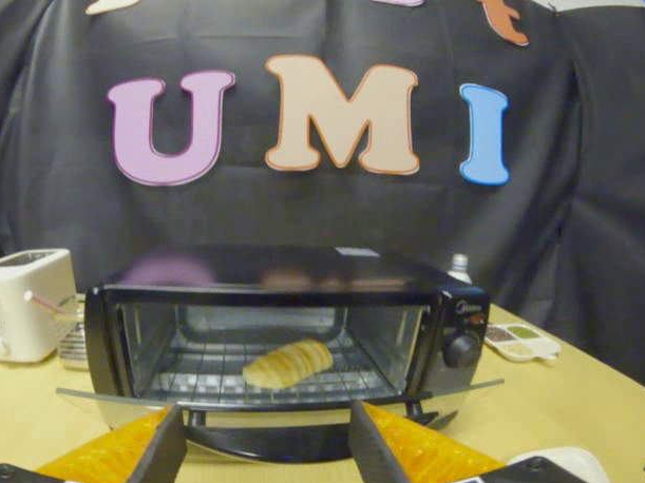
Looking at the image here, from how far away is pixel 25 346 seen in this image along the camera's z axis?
0.325 m

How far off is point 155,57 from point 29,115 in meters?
0.370

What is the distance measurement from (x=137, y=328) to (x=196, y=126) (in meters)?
0.578

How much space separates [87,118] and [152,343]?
679mm

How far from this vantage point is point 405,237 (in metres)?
0.795

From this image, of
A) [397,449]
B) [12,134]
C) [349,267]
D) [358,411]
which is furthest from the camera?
[12,134]

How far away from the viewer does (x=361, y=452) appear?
0.115 meters

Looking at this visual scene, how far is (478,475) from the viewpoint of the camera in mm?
72

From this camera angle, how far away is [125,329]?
223 millimetres

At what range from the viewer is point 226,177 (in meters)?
0.705

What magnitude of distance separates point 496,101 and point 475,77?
93mm

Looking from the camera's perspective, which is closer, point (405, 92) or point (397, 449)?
point (397, 449)

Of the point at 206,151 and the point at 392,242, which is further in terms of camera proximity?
the point at 392,242

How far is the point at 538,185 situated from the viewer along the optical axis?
2.750 feet

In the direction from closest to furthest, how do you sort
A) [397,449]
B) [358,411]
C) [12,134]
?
[397,449] < [358,411] < [12,134]

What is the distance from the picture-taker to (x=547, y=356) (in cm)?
50.1

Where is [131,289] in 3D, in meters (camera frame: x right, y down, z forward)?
(-0.132, 0.036, 0.212)

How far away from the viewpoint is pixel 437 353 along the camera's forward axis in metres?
0.279

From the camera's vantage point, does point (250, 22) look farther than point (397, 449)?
Yes

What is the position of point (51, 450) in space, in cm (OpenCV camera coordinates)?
(-26.0, 23.2, 19.5)

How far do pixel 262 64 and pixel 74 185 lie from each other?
0.534m

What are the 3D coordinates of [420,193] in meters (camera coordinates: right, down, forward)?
(0.232, -0.132, 0.787)

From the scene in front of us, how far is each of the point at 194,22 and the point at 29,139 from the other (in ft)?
1.734
